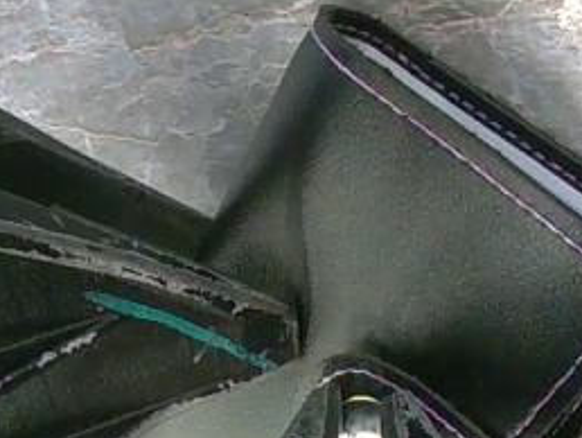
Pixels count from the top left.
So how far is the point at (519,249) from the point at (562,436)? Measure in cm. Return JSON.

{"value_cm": 3.4}

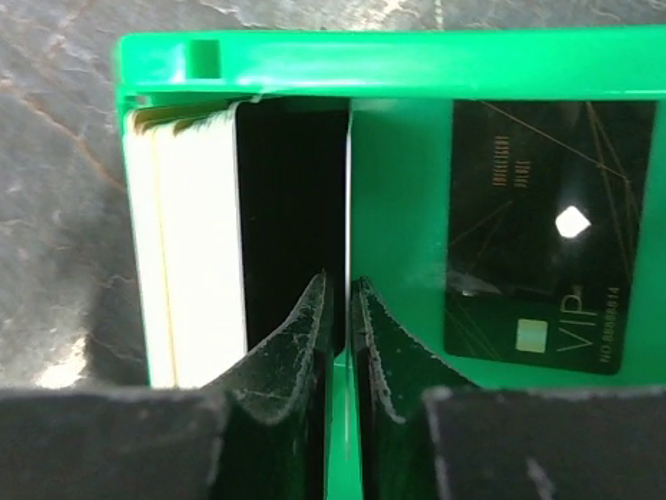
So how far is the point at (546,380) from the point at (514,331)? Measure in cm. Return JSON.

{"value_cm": 2.0}

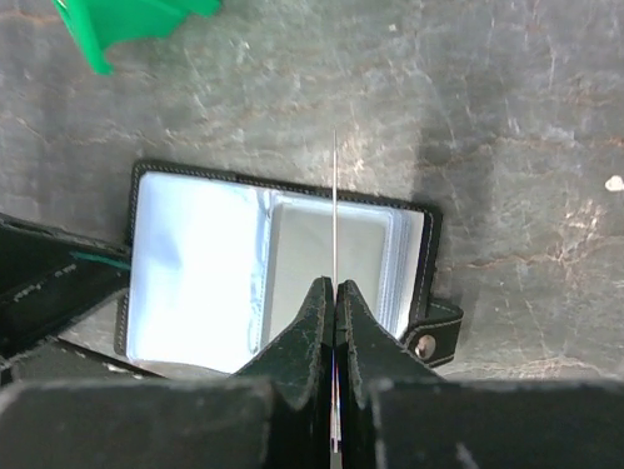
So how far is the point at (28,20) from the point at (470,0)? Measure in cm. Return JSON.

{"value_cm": 23.8}

